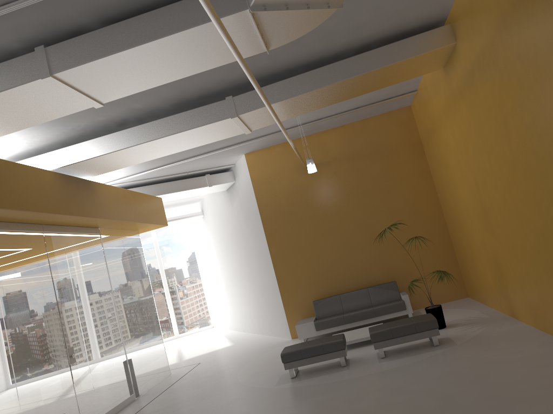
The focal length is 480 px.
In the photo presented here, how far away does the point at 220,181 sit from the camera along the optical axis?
12.4 metres

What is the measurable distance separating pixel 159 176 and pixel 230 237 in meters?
3.30

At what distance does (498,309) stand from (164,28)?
7132 mm

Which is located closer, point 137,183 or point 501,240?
point 501,240

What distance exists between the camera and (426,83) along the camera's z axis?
8.98 meters

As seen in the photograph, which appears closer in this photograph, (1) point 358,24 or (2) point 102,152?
(1) point 358,24

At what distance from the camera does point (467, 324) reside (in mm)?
7930

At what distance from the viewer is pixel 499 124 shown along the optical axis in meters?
5.91

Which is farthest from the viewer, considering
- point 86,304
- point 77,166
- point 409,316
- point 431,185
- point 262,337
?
point 262,337

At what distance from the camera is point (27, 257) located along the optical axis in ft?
23.0

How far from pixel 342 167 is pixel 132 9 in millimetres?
7186

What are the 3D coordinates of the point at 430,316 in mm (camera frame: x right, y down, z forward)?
(2333, 1661, 7272)

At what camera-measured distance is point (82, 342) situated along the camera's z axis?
7731 mm

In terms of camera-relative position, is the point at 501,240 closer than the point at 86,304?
Yes

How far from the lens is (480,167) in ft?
23.4

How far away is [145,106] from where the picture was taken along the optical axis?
23.3 feet

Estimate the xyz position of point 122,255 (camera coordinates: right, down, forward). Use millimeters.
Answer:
(-3165, 1003, 9830)

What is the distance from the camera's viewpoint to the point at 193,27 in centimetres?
452

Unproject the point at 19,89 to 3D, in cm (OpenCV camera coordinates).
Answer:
(-259, -119, 482)

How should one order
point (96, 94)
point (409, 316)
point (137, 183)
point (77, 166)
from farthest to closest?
point (137, 183)
point (409, 316)
point (77, 166)
point (96, 94)

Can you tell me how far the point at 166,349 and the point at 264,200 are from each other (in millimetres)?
6988

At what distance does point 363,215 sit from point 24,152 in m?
6.97

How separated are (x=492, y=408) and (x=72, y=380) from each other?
586 cm
